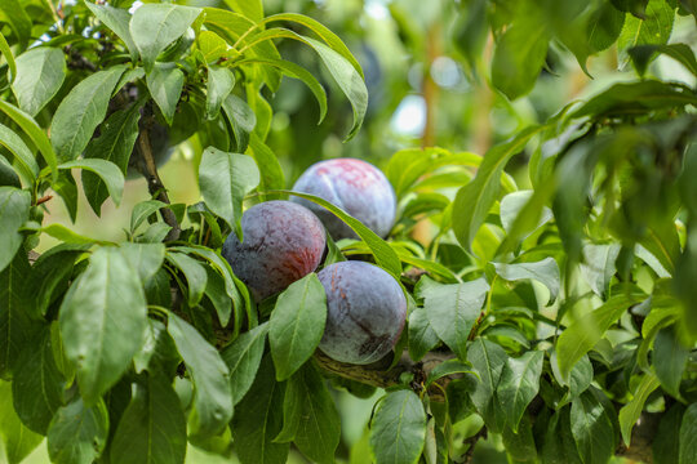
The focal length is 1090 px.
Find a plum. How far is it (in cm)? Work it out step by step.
Pixel: (349, 195)
Endpoints: (301, 175), (395, 213)
Apparent size = sqrt((395 - 301)^2 + (213 - 175)^2) = 101 px
Physical size: about 6.1 cm
Distance = focal length * physical size / apparent size = 1090 * 6.1 / 101 = 65.8 cm
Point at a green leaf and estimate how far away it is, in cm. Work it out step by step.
Pixel: (103, 321)
Endpoints: (92, 404), (112, 248)
Apparent size = sqrt((112 - 92)^2 + (404 - 248)^2) = 157 px
Physical size: about 6.4 cm
Distance = focal length * physical size / apparent size = 1090 * 6.4 / 157 = 44.4 cm
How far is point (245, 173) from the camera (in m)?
0.522
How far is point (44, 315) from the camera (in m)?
0.500
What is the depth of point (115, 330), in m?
0.439
